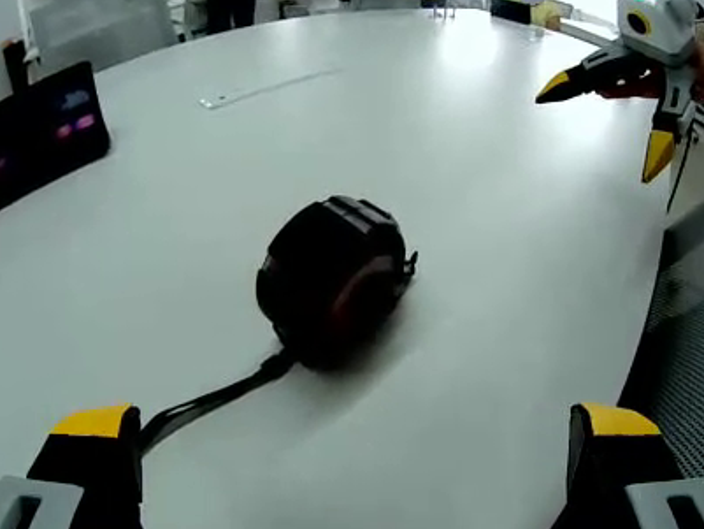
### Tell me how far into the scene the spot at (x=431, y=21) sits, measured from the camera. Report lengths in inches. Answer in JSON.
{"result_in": 45.7}

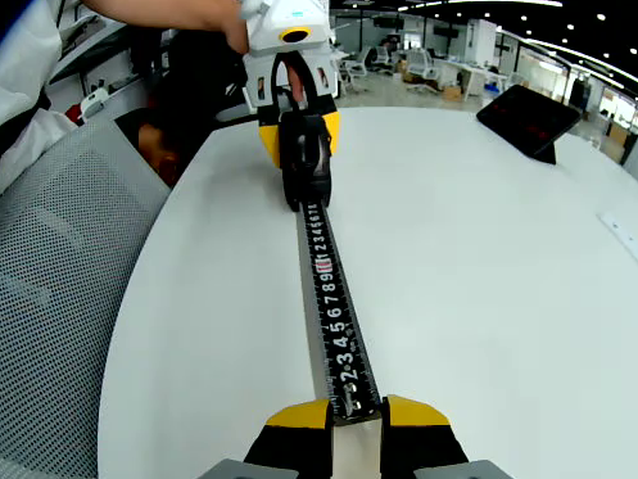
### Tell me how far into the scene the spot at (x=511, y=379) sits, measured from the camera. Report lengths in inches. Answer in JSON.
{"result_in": 4.7}

